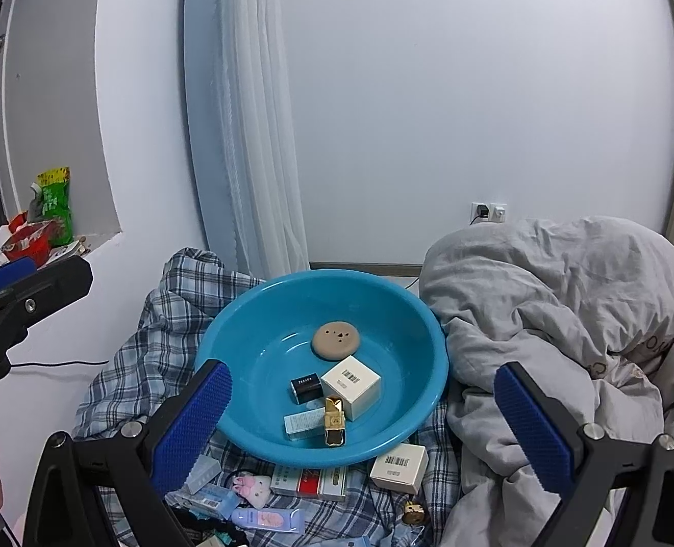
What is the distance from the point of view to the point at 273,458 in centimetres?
28.3

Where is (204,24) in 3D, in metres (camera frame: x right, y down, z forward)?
(-0.387, -0.690, 0.612)

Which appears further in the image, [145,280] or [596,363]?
[145,280]

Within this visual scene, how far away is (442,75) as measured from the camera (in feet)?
3.488

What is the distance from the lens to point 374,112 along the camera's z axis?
1216mm

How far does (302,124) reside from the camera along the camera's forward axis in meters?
1.307

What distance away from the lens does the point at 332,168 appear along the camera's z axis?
139.2 centimetres

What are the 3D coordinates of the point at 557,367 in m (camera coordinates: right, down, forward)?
(0.243, 0.107, 0.275)

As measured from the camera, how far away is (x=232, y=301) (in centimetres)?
50.0

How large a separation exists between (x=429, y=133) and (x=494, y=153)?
303 mm

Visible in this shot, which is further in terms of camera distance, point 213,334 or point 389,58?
point 389,58

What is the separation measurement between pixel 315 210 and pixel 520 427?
149.4 centimetres

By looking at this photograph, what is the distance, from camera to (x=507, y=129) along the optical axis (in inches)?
43.59

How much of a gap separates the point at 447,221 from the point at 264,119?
0.959 m

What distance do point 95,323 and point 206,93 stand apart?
656 mm

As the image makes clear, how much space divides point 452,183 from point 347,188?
0.485 metres

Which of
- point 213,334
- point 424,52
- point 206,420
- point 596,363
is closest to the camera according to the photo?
point 206,420

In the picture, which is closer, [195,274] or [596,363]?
[596,363]

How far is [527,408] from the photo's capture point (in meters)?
0.074

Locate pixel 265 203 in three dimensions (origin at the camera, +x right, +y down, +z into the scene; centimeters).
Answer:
(-21.5, -20.7, 89.8)

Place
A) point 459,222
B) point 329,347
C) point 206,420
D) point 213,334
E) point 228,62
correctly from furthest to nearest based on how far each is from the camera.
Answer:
point 459,222
point 228,62
point 329,347
point 213,334
point 206,420

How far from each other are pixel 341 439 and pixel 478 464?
0.497ft

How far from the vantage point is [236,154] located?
2.698 ft
